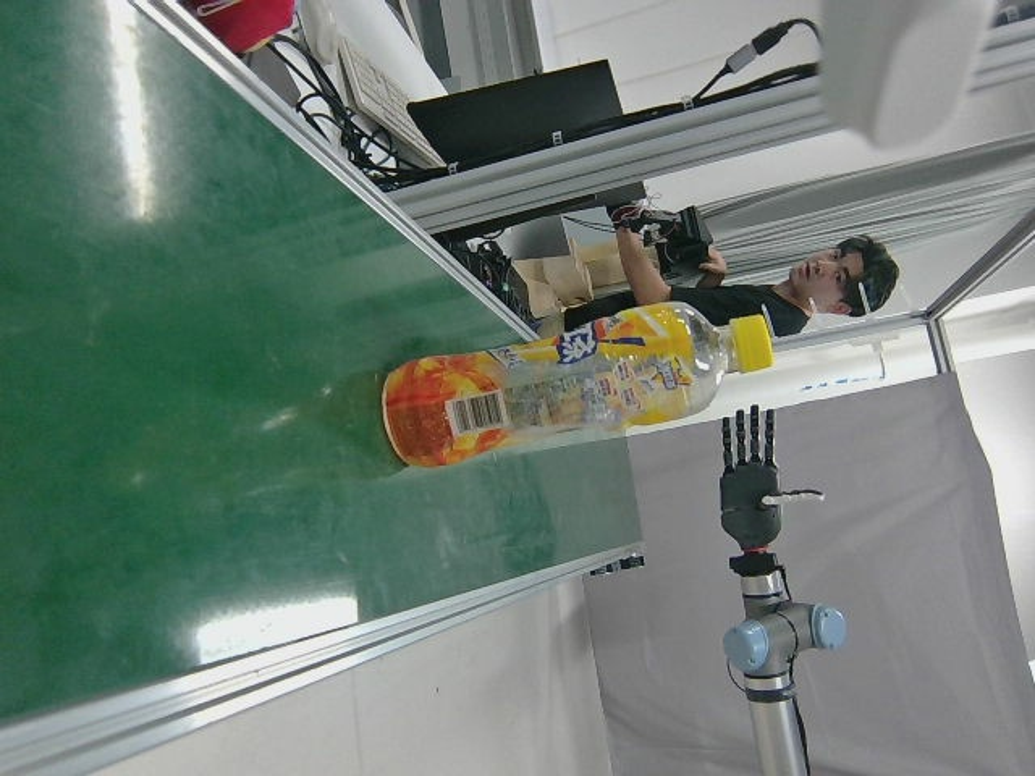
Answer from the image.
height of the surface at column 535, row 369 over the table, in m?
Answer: 0.091m.
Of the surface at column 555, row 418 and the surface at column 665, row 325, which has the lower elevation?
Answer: The surface at column 555, row 418.
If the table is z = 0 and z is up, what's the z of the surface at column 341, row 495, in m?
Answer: 0.000m.
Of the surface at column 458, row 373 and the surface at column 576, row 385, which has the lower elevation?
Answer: The surface at column 458, row 373.
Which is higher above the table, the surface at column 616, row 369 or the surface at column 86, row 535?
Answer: The surface at column 616, row 369.
